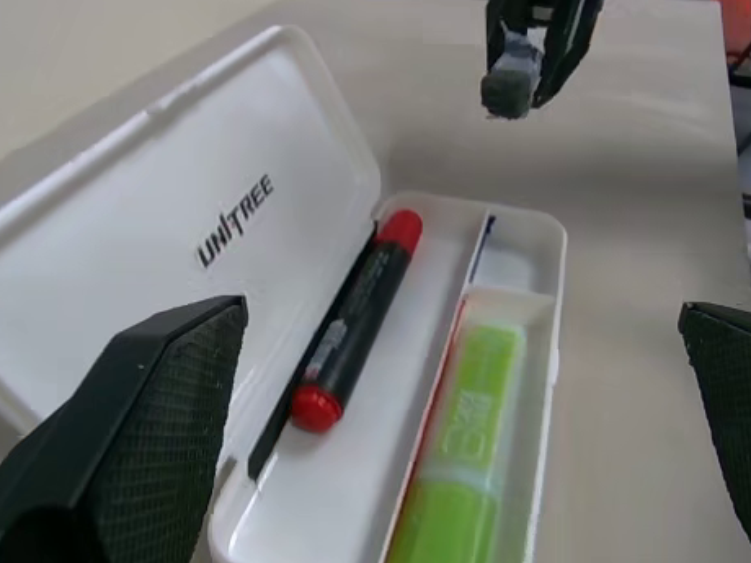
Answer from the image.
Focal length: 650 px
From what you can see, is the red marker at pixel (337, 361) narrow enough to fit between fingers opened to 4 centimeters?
Yes.
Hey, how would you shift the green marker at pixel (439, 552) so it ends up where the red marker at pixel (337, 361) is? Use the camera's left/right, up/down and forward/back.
3.4 centimeters to the left, then 4.5 centimeters up, then 5.0 centimeters forward.
